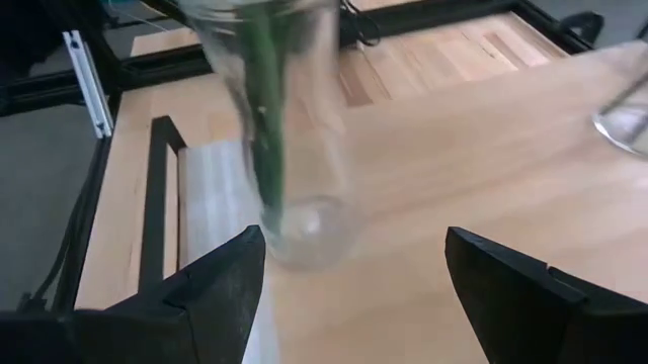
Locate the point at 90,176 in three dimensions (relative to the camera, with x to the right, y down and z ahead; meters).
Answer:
(-0.322, -0.007, 0.435)

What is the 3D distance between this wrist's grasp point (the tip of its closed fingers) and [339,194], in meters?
0.11

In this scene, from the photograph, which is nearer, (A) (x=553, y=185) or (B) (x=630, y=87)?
(A) (x=553, y=185)

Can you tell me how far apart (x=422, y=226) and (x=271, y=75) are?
0.14m

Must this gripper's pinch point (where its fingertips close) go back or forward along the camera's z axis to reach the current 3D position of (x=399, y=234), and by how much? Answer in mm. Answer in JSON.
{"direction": "forward", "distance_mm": 88}

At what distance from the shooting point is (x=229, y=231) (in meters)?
0.21

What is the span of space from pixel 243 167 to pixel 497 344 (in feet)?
0.66

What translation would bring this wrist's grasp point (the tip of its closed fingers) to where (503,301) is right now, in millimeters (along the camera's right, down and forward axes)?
(30, 10, -33)

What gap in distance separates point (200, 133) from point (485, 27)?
21.11 inches

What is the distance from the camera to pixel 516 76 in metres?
0.28

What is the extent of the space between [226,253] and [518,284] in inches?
2.70

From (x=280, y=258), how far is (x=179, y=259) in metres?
0.06

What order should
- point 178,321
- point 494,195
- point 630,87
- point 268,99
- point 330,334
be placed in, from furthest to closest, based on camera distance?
point 630,87 → point 494,195 → point 330,334 → point 268,99 → point 178,321

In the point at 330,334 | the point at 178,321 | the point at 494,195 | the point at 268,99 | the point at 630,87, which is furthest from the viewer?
the point at 630,87

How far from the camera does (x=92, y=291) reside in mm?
337

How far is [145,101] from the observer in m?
0.53

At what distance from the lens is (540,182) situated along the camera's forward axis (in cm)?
21.1

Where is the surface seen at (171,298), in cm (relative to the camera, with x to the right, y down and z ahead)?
(-2.9, 2.2, 6.0)

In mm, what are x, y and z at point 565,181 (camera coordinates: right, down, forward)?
(152, 0, 210)

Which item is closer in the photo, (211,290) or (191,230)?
(211,290)

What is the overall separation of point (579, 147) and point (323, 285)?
0.660 ft

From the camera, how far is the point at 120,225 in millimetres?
384

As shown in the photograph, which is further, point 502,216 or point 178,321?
point 502,216

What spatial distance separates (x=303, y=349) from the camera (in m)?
0.16

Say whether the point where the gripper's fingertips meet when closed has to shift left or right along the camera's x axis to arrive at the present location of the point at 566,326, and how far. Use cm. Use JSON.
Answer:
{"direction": "right", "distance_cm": 3.3}

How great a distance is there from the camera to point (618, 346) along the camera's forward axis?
5.0cm

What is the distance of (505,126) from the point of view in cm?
24.6
